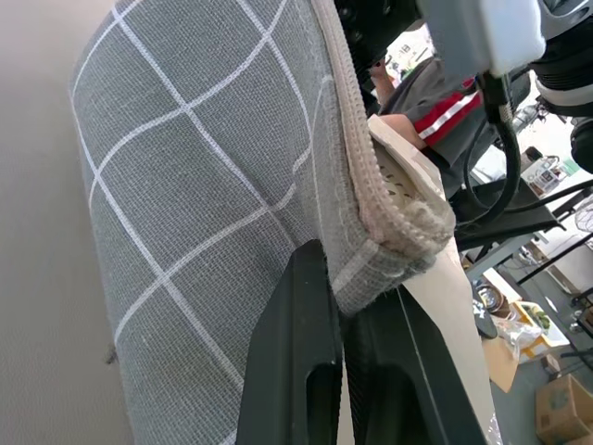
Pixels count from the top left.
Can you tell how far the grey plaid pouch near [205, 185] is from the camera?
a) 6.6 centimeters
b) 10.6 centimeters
b
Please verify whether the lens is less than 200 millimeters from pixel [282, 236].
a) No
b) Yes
b
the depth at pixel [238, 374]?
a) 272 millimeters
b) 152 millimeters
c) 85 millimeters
c
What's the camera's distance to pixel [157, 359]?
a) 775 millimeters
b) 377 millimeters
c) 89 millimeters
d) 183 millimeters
c
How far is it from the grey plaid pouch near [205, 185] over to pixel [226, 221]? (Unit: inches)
0.5 inches
